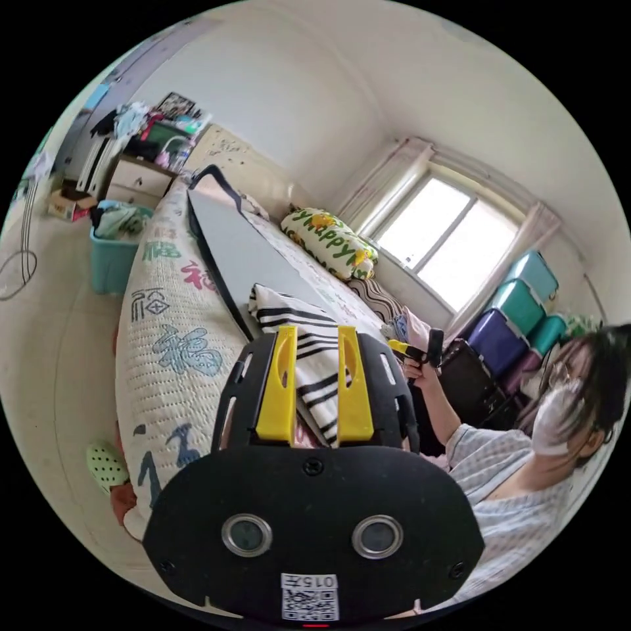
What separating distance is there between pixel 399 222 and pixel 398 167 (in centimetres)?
78.6

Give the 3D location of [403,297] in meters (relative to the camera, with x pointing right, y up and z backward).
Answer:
(0.915, 0.258, -1.847)

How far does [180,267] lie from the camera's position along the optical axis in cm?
30.0

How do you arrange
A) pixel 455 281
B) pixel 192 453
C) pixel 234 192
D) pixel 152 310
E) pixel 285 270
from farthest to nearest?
pixel 455 281 → pixel 234 192 → pixel 285 270 → pixel 152 310 → pixel 192 453

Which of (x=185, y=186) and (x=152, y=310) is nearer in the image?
(x=152, y=310)

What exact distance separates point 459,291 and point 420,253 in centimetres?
64.6

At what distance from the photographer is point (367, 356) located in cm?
9.4

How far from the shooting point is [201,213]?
1.991ft

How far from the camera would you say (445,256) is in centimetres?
176.0

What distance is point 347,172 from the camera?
7.114ft

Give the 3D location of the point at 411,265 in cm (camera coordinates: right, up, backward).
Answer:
(110.9, 66.4, -195.9)

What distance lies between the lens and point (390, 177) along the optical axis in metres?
1.845

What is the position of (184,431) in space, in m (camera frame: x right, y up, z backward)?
(-0.122, -0.100, -0.124)

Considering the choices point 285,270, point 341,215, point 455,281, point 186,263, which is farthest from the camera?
point 341,215

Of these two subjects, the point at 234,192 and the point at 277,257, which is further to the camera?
the point at 234,192

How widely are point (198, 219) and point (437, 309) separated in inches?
78.96

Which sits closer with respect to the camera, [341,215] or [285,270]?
[285,270]

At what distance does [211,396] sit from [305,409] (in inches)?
4.85

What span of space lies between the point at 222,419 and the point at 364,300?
67.24 inches

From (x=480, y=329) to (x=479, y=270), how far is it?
101.1cm

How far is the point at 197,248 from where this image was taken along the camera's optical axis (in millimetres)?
408

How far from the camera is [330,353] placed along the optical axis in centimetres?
32.9

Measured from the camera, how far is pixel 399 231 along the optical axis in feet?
6.849
